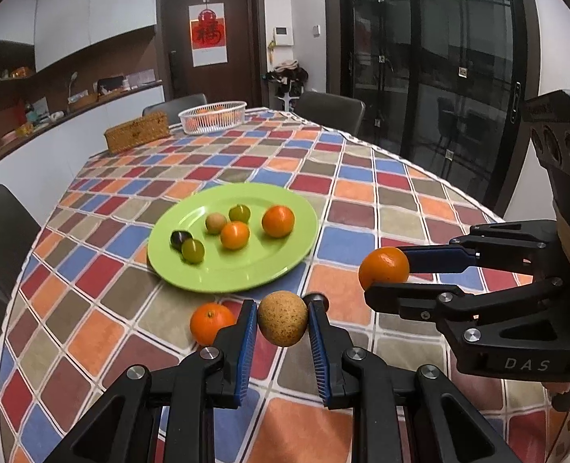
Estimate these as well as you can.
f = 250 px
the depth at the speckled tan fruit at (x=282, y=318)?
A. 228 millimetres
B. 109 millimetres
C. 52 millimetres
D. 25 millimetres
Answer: B.
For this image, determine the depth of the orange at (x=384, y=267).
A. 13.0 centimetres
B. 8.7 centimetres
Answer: A.
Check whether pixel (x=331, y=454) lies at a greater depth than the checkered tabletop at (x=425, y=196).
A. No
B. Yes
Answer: A.
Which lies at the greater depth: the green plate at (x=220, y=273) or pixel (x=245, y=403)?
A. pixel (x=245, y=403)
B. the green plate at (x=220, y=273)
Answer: B.
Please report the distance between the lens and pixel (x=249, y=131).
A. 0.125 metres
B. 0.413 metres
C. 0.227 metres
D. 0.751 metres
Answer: D.
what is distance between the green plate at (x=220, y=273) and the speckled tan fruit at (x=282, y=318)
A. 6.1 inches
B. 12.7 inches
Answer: A.
